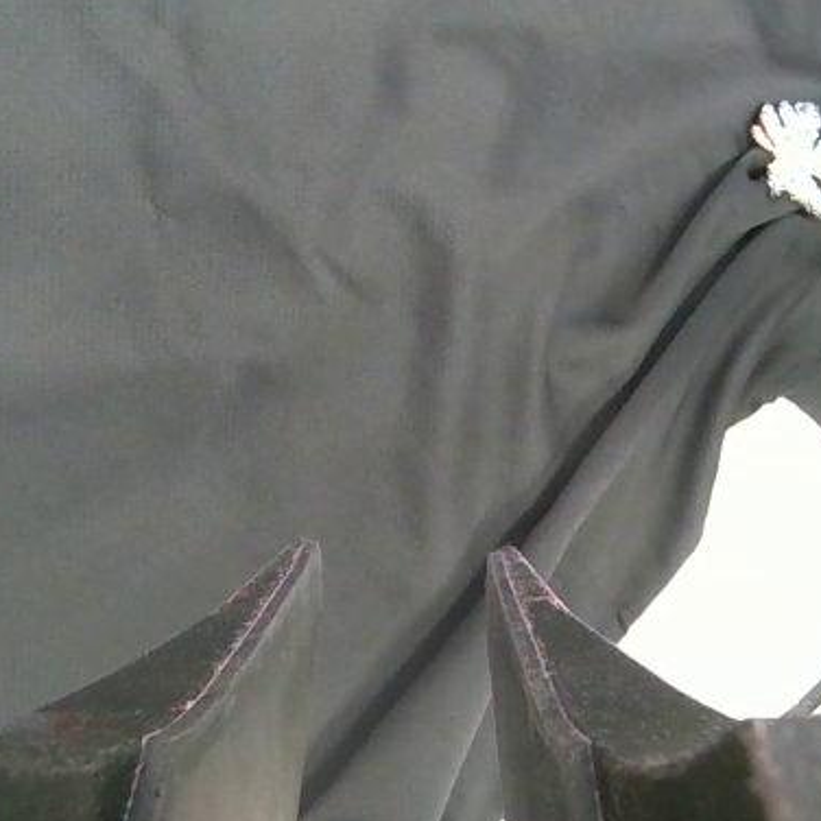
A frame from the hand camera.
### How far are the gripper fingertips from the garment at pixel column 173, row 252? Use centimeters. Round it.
About 11 cm from the garment at pixel column 173, row 252.

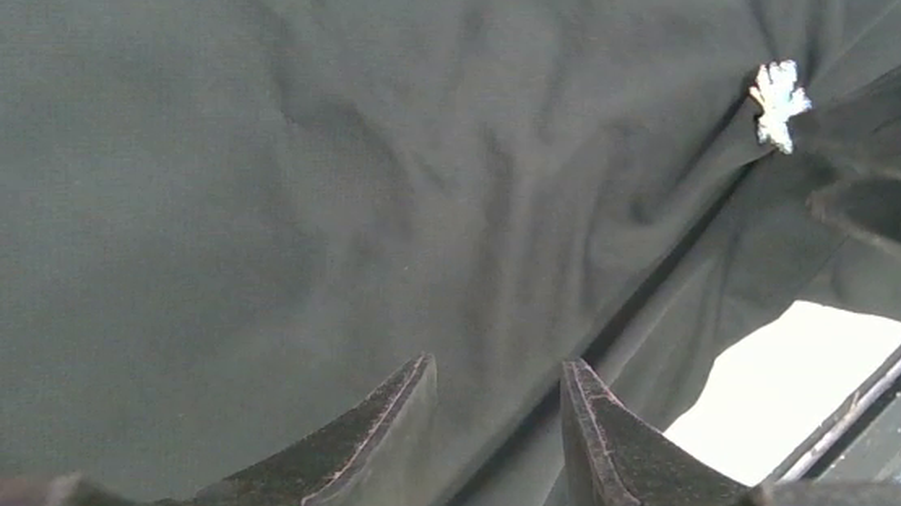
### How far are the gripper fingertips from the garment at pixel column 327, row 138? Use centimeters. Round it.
About 10 cm from the garment at pixel column 327, row 138.

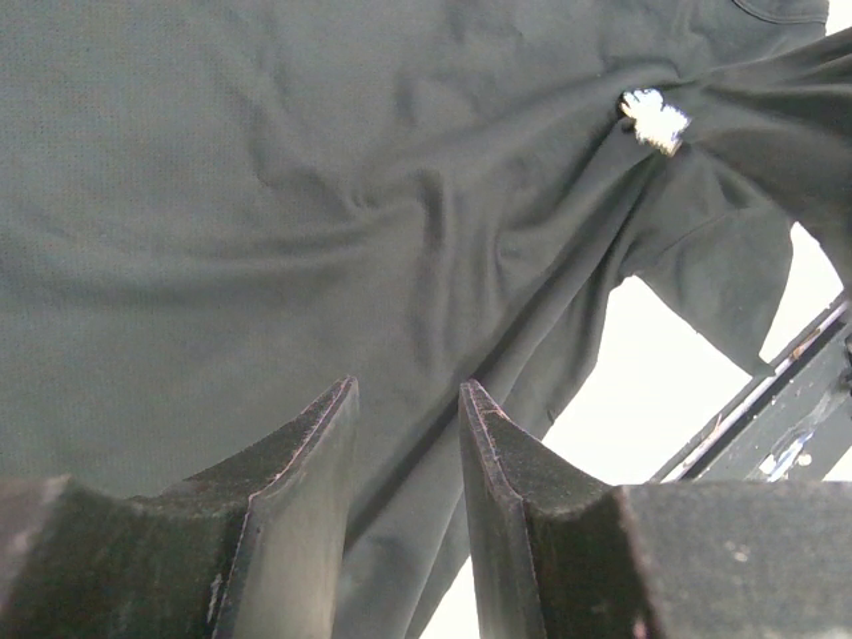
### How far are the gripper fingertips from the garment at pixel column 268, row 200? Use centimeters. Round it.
About 10 cm from the garment at pixel column 268, row 200.

